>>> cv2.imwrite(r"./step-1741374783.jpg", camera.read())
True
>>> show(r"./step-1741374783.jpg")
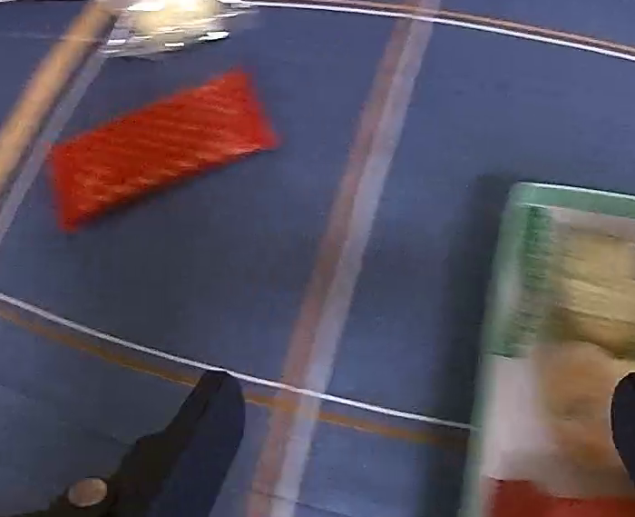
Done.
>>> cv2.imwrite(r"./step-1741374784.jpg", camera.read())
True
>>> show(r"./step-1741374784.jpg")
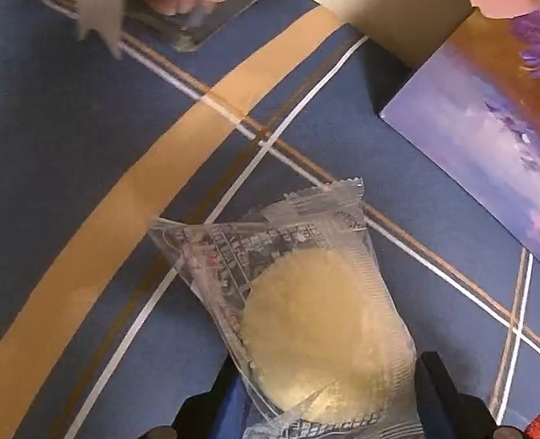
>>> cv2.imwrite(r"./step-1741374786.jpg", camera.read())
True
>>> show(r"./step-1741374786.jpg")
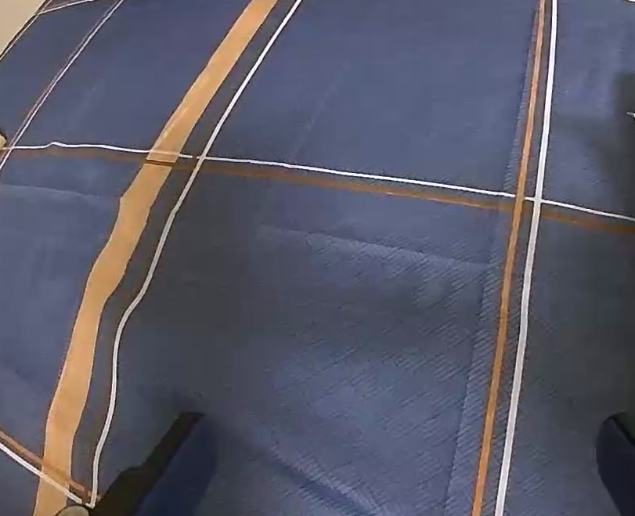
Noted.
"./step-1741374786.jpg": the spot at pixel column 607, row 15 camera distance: 283 mm.
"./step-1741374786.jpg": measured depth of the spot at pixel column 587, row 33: 277 mm.
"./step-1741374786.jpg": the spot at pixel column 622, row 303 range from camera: 193 mm.
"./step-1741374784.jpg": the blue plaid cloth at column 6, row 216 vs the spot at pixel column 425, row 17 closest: The blue plaid cloth at column 6, row 216.
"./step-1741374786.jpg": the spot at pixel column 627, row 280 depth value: 198 mm.
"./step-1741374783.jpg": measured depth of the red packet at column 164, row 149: 279 mm.
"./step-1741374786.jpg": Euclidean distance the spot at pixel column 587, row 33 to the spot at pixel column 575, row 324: 222 mm.
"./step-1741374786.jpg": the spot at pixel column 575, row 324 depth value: 195 mm.
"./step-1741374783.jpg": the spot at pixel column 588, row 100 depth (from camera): 267 mm.
